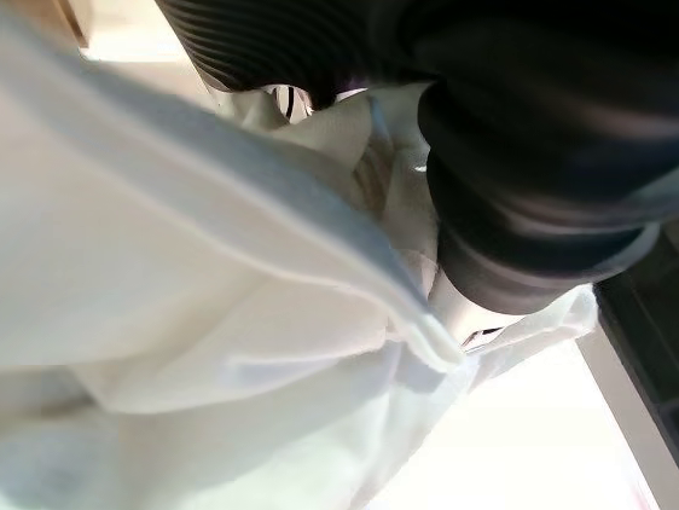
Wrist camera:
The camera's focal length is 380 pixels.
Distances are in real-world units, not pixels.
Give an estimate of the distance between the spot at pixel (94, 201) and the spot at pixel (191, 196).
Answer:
23 millimeters
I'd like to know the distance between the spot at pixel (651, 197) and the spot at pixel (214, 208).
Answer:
91 millimeters
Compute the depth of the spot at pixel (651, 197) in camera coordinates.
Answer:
66 millimeters
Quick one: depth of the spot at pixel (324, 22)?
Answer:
157 millimeters
